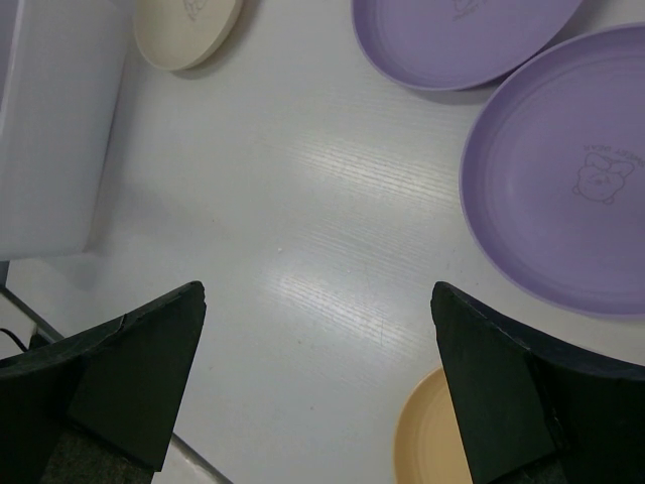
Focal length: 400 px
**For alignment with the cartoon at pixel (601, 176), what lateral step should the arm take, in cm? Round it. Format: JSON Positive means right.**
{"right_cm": 20}

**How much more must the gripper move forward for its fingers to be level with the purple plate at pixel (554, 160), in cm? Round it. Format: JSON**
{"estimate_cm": 16}

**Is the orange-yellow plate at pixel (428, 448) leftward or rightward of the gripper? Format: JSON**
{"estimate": "right"}

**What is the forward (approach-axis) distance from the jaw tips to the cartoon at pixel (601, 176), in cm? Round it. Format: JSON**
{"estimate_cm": 14}

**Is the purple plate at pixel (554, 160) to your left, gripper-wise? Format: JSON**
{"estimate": false}

